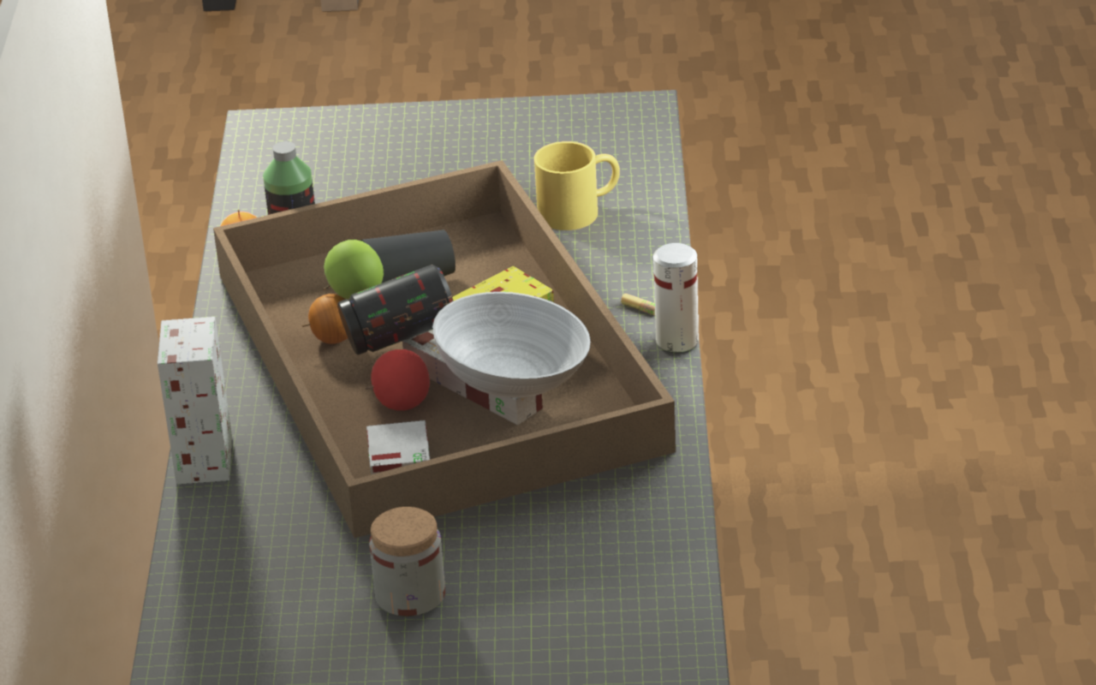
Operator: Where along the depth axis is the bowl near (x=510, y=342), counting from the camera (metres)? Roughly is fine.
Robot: About 3.4 metres.
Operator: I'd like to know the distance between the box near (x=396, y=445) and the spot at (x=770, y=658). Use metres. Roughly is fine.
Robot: About 0.8 metres.
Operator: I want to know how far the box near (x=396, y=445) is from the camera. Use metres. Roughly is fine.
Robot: About 3.3 metres.
